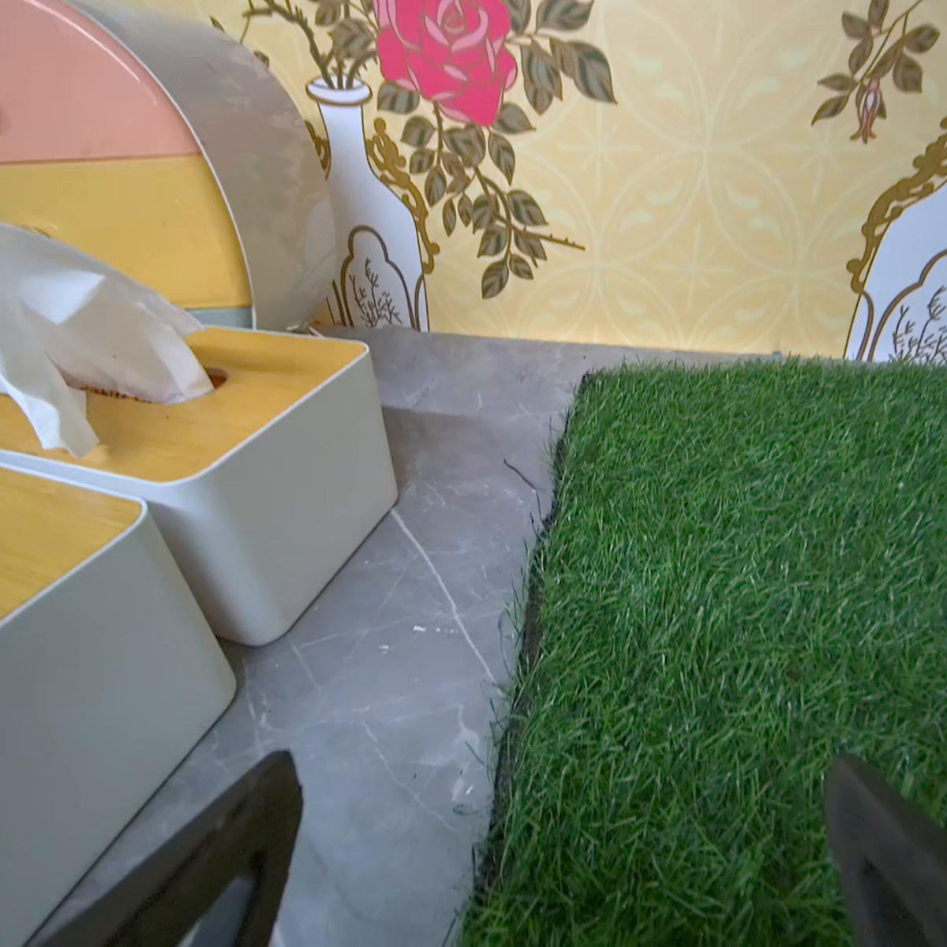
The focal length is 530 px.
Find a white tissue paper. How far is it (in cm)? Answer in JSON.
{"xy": [65, 320], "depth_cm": 20.1}
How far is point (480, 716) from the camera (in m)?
0.225
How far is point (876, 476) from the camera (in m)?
0.324
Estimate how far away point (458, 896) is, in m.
0.176
